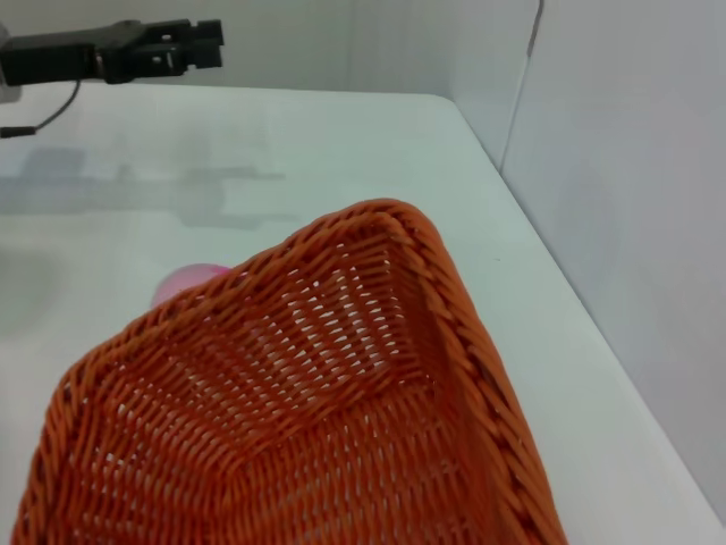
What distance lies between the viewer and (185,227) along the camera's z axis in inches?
21.76

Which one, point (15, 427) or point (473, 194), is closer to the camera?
point (15, 427)

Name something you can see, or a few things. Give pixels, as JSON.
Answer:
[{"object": "peach", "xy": [192, 281]}]

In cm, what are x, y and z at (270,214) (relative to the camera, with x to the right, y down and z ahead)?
(-8.5, -5.1, 58.0)

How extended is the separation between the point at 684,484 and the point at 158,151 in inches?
20.08

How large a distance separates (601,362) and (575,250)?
0.316 ft

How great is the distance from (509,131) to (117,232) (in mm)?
364

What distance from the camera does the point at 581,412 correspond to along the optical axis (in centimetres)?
43.4

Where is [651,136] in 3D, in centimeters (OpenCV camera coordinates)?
(17.2, -8.4, 42.4)

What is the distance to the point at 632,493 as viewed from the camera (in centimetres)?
38.9

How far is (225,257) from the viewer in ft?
1.726

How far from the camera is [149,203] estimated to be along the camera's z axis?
0.575 m

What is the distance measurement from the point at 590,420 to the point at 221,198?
348 mm

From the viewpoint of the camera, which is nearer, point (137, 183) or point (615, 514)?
point (615, 514)

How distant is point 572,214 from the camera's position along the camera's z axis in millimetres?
531

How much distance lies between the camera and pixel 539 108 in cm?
58.3

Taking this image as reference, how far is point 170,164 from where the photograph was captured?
24.76 inches
